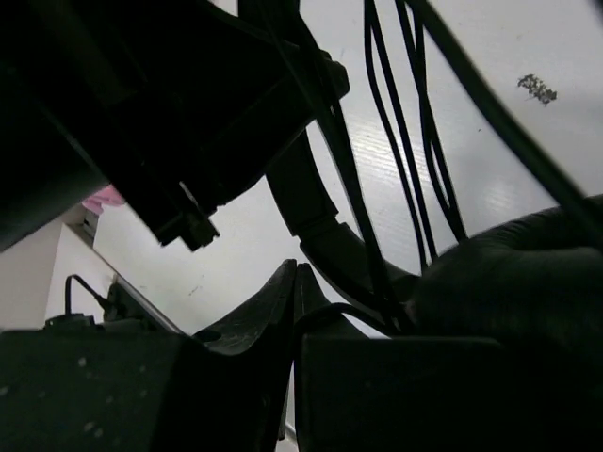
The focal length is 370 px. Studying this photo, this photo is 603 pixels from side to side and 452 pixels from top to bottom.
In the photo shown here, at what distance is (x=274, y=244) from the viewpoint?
406 millimetres

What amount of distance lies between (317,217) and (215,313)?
33.7 cm

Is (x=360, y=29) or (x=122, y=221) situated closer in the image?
(x=360, y=29)

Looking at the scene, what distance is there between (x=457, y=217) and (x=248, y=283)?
24.3cm

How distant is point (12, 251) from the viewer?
63.6cm

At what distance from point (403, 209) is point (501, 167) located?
8.4cm

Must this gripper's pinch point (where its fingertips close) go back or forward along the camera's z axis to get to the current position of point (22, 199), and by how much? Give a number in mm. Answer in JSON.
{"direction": "back", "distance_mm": 58}

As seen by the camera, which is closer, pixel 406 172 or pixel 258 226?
pixel 406 172

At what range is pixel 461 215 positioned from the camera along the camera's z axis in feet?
0.975

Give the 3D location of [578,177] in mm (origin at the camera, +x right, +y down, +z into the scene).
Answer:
(187, -32, 254)

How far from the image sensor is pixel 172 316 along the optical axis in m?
0.509

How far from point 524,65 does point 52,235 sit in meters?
0.762

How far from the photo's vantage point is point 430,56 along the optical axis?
0.311m

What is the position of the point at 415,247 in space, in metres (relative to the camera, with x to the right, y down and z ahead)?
(0.092, 0.020, 0.319)

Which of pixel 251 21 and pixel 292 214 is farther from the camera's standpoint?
pixel 292 214

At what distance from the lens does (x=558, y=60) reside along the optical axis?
0.260 m

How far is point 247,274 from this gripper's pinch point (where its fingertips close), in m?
0.291

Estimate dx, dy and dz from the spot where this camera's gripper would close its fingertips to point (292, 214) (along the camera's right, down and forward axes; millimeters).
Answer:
(-2, -23, 18)

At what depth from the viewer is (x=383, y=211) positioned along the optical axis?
0.334 m

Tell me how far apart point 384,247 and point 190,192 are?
24.6 cm

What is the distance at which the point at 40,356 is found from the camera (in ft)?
0.106

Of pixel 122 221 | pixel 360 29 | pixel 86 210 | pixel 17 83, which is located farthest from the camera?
pixel 86 210

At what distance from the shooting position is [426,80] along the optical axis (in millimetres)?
308

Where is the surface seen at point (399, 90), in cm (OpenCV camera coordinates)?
(7.9, -11.7, 32.6)

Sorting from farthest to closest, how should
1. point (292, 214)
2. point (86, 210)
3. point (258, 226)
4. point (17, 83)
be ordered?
point (86, 210), point (258, 226), point (292, 214), point (17, 83)

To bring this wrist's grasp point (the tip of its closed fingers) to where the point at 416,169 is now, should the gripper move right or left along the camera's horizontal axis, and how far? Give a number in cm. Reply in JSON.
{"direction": "right", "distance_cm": 9.7}

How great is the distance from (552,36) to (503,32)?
1.31 inches
